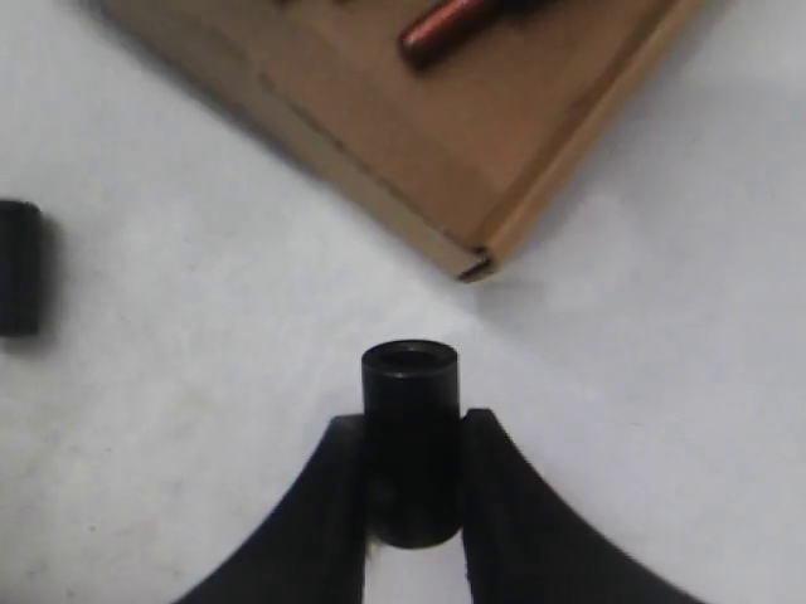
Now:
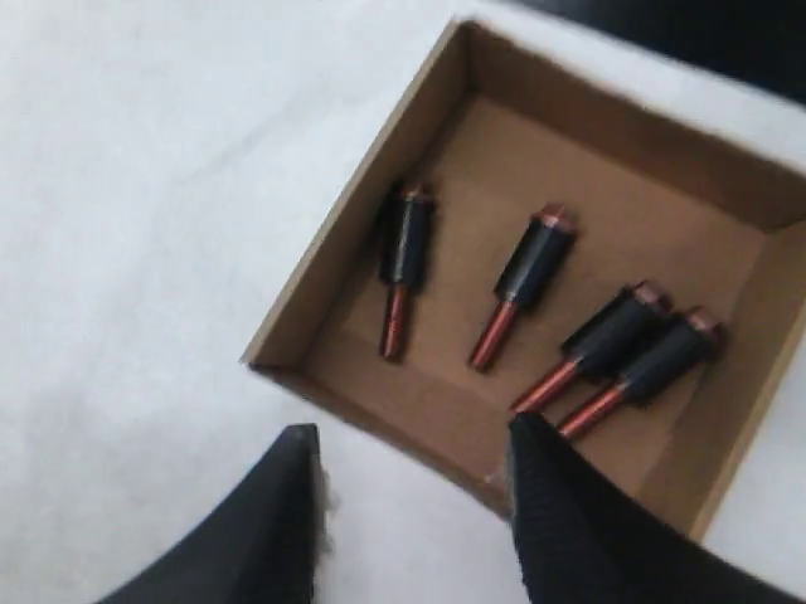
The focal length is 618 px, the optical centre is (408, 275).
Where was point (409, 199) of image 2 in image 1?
out of view
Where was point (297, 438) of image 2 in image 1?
on the gripper
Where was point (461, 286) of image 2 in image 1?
out of view
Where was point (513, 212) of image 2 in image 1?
out of view
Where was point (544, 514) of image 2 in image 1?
on the gripper
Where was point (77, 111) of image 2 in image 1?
out of view
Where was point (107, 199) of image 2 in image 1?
out of view
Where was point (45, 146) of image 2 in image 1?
out of view
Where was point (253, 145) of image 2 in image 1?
out of view
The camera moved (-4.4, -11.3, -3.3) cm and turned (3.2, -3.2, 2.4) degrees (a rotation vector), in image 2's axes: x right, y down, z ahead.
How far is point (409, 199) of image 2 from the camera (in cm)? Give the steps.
Match in image 1: out of view, so can't triangulate
Depth by eye ≈ 26.4 cm
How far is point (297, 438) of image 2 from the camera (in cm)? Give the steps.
Match in image 1: it moves with the camera, so can't triangulate
Depth by eye ≈ 10.5 cm
